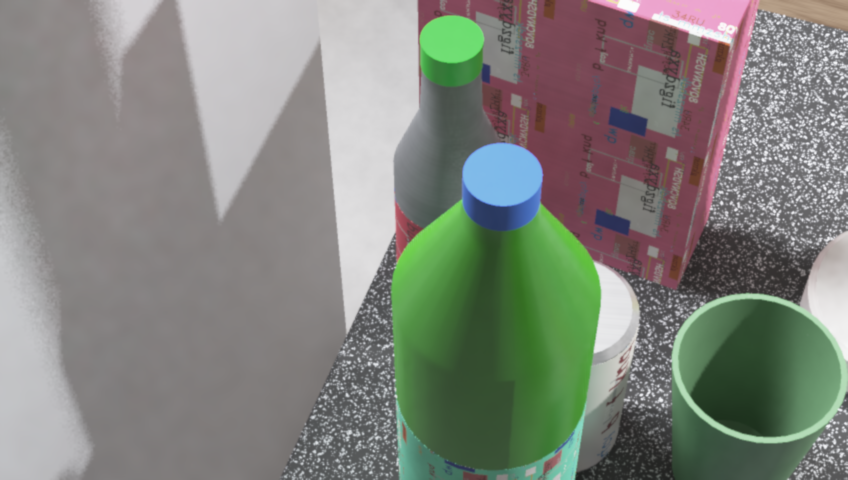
How far apart, point to point, are the cup @ 751,388 and the bottle @ 493,332? Approximately 28.1 centimetres.
how far away is the cup @ 751,388 from the camera in this shot Approximately 84.9 centimetres.
Given the bottle @ 493,332 and the spot at 157,386, return the one farther from the camera. The spot at 157,386.
